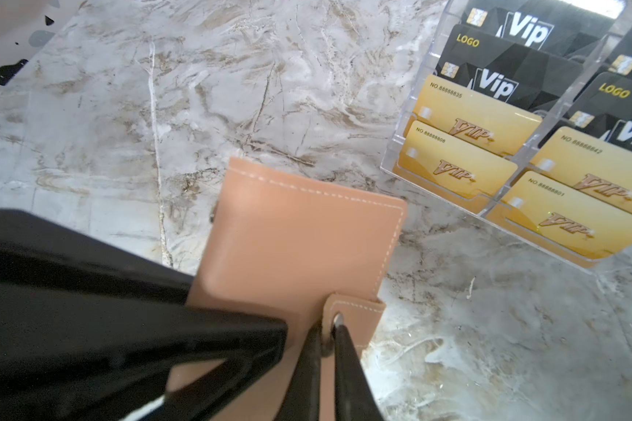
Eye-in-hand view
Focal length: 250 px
Q: Left or right of the gripper: the gold card located at (x=476, y=117)?
[A] left
[B] right
A: B
Q: Depth to the gold card located at (x=476, y=117), please.
[A] 0.365 metres
[B] 0.191 metres
A: B
